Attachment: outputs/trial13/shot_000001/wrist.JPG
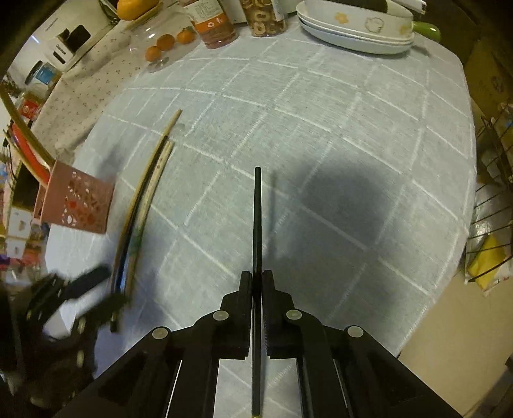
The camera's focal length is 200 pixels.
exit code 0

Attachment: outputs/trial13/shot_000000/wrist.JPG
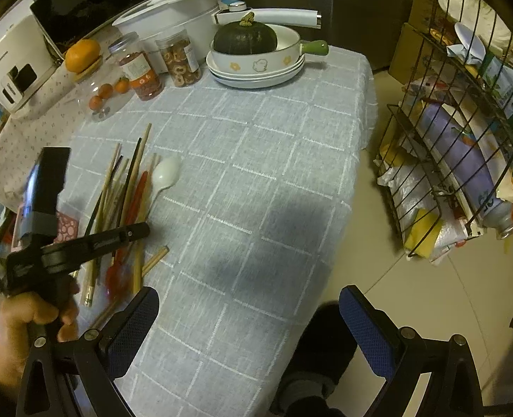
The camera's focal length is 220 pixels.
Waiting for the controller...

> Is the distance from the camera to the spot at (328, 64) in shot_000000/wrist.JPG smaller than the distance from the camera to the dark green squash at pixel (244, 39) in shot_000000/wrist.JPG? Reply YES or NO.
NO
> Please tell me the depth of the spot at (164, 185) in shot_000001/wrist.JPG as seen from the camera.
Its depth is about 182 millimetres.
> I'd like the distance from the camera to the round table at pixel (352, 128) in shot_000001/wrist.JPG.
That's 142 millimetres.
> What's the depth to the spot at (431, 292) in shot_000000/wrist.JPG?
Maybe 394 millimetres.
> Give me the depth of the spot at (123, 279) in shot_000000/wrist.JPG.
Roughly 225 millimetres.
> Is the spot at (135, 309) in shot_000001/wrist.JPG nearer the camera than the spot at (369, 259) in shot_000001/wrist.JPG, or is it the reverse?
The spot at (369, 259) in shot_000001/wrist.JPG, it seems.
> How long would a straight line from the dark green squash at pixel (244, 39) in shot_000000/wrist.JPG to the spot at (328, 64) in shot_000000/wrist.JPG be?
Straight line: 183 millimetres.
